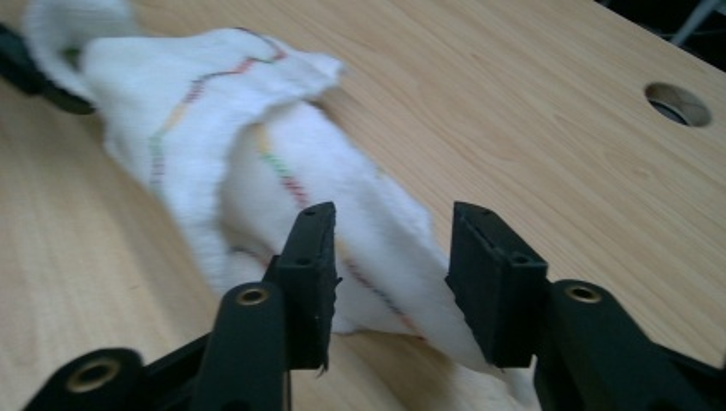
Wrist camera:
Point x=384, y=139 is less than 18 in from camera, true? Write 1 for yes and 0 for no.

1

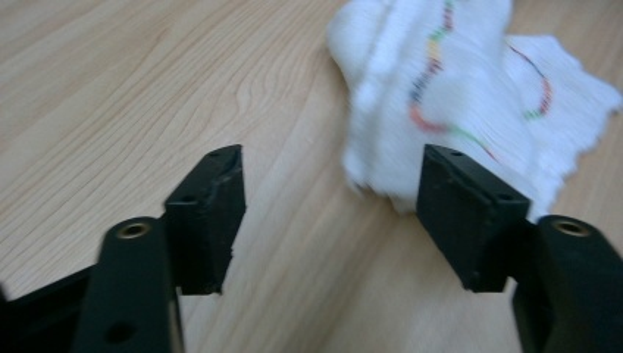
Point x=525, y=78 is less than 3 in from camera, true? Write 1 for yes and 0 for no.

0

